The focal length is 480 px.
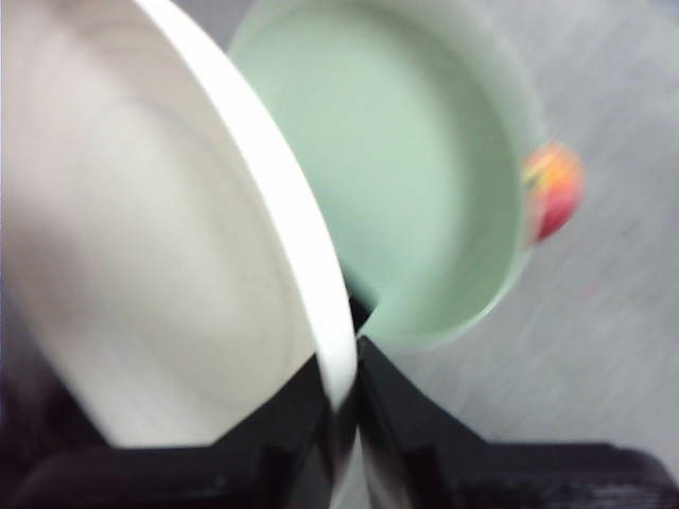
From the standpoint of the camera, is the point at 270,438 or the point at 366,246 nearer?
the point at 270,438

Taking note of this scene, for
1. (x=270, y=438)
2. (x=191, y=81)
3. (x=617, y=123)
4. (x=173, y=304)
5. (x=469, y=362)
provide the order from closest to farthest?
(x=270, y=438) → (x=191, y=81) → (x=173, y=304) → (x=469, y=362) → (x=617, y=123)

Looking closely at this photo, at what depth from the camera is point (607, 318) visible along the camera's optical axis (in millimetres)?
403

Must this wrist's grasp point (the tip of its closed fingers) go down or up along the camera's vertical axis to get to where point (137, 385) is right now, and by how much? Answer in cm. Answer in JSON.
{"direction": "down", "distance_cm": 2.7}

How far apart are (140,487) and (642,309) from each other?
1.496 ft

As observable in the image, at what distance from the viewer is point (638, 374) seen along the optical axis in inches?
15.17

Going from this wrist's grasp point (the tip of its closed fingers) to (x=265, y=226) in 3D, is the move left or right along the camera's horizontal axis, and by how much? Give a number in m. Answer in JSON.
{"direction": "left", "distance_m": 0.022}

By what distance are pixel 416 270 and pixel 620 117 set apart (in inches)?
15.43

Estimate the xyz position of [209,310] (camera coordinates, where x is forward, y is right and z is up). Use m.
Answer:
(0.164, -0.047, -0.019)

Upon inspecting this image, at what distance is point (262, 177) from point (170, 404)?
0.490 feet

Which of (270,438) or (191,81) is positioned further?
(191,81)

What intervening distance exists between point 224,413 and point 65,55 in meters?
0.13

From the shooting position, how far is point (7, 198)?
19.5cm

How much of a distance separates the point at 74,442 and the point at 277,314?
8.15 inches

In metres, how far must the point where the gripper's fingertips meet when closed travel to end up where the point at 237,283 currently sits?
0.05

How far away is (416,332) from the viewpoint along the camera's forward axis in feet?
0.94

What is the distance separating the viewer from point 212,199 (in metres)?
0.14

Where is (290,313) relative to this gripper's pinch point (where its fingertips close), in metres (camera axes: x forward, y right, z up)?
(0.013, -0.017, 0.013)

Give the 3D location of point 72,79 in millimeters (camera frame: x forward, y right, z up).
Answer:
(153, -87, 56)

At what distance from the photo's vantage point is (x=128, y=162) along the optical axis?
0.16 m

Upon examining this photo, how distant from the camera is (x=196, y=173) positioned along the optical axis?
140 millimetres

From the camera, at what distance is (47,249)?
0.20m

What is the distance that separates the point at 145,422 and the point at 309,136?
0.17 m

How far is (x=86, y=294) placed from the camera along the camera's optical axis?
0.697ft

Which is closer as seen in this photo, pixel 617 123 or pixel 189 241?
pixel 189 241

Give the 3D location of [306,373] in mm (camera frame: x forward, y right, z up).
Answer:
(106, -9, -26)

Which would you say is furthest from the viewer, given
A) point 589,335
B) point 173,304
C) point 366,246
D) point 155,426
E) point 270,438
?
point 589,335
